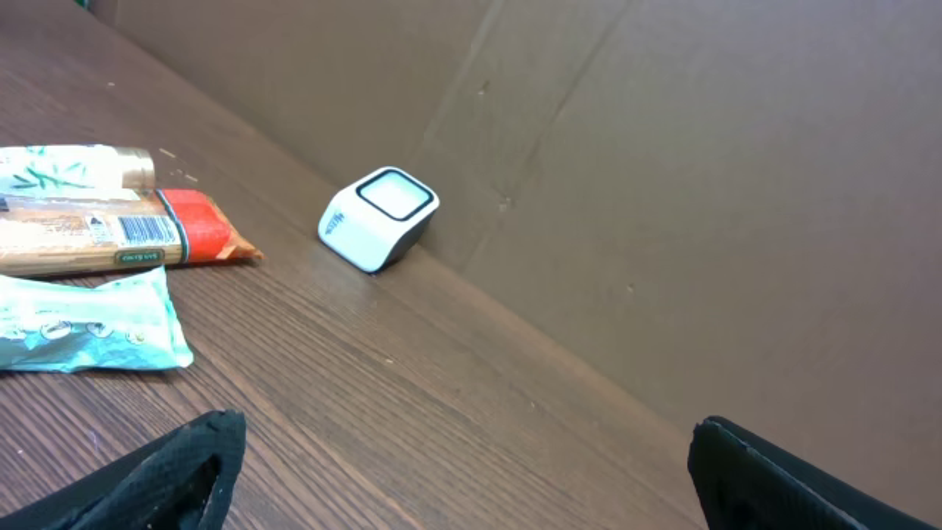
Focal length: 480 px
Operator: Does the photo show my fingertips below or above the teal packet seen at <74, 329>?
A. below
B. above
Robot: A
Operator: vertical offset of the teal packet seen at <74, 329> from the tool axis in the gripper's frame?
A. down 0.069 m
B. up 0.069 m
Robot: A
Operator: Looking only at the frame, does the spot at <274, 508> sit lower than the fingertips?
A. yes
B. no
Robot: A
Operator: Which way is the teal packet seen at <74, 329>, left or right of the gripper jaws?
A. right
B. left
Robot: B
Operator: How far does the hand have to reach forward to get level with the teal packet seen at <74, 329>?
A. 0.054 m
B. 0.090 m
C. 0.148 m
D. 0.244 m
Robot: C
